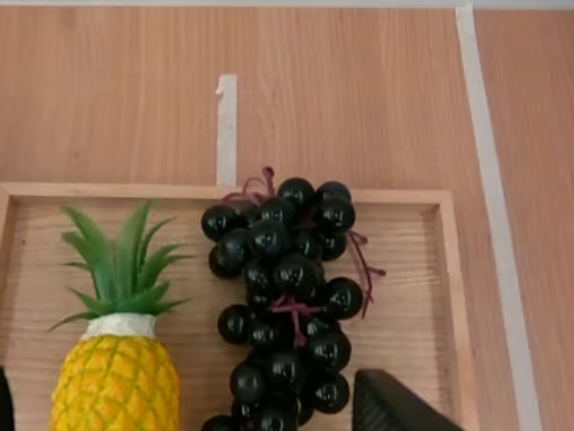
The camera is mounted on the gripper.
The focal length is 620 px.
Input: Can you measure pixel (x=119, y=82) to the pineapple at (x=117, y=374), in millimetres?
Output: 208mm.
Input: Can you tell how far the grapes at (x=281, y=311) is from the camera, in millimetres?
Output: 293mm.
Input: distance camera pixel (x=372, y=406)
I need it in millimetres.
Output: 105mm.
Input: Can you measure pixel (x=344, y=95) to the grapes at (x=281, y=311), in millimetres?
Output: 170mm.
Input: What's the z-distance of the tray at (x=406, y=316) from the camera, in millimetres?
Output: 341mm.
